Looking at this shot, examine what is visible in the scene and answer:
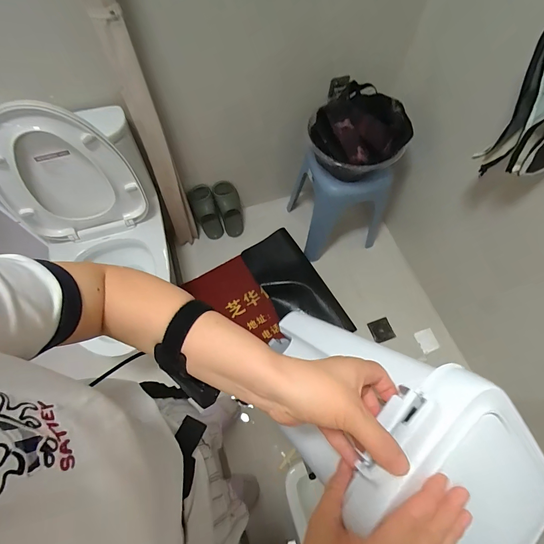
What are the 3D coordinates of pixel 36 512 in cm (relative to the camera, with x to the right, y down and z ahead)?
(-12.8, 13.1, 17.2)

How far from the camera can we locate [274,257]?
5.049ft

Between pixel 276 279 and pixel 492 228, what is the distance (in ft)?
2.87

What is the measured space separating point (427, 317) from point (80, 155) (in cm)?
138.3

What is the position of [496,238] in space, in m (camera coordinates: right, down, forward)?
(0.819, -0.124, 1.159)

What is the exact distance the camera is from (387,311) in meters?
1.41

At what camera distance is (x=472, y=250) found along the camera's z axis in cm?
121.1

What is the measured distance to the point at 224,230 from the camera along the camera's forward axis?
1.57 metres

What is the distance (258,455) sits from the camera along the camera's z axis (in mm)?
1354

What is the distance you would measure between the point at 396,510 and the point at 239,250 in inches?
56.13

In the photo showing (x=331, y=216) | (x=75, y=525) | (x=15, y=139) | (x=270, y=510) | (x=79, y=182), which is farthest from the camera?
(x=331, y=216)

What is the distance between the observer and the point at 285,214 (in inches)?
64.67

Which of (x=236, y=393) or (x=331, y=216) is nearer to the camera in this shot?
(x=236, y=393)

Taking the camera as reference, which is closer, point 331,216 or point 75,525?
point 75,525

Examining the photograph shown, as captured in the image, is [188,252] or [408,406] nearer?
[408,406]

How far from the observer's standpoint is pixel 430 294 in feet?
4.37

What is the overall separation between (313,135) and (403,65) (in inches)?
21.62

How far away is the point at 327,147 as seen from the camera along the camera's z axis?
3.519ft

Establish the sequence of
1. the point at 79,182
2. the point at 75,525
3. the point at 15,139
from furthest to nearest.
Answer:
the point at 79,182 → the point at 15,139 → the point at 75,525

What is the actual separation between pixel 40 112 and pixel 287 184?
41.78 inches

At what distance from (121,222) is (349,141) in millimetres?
830

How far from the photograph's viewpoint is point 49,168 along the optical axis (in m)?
0.88

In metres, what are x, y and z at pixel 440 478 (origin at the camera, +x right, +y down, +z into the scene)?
(0.134, 0.163, 0.251)
